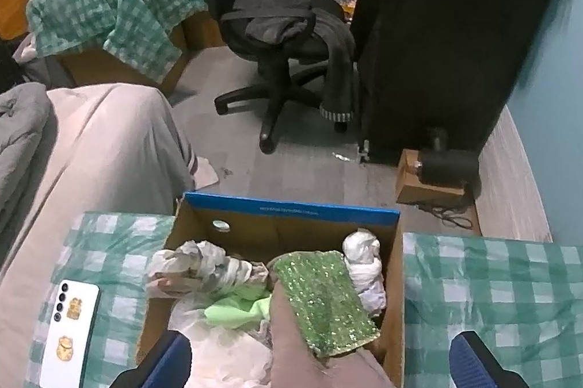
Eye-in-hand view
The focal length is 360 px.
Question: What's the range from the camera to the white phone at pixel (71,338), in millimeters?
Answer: 362 mm.

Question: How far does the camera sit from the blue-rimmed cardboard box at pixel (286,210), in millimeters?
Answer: 343 mm.

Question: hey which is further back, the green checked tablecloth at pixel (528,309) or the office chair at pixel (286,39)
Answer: The office chair.

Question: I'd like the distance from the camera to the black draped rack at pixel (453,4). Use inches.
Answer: 28.6 in.

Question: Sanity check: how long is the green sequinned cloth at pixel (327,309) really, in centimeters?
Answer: 10.6 cm.

